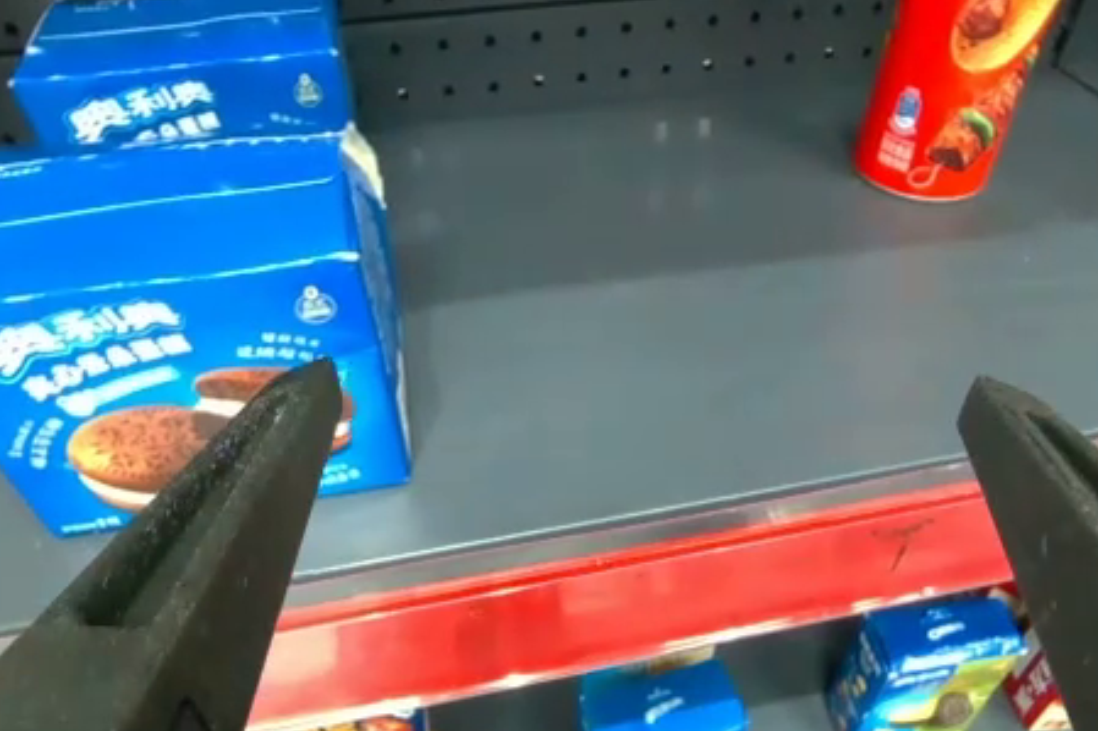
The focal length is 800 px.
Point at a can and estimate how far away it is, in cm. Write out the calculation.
Pixel: (964, 42)
Edge pixels: (883, 60), (1015, 104)
Apparent size = √((1015 - 883)² + (104 - 60)²) = 139 px
Physical size ≈ 6.1 cm
Distance = focal length · physical size / apparent size = 800 · 6.1 / 139 = 35.1 cm
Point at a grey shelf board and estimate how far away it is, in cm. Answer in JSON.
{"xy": [710, 323], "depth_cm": 32.4}
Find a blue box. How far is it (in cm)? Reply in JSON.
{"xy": [128, 279], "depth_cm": 19.4}
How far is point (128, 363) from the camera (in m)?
0.209
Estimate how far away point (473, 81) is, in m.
0.429
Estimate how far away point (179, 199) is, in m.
0.215
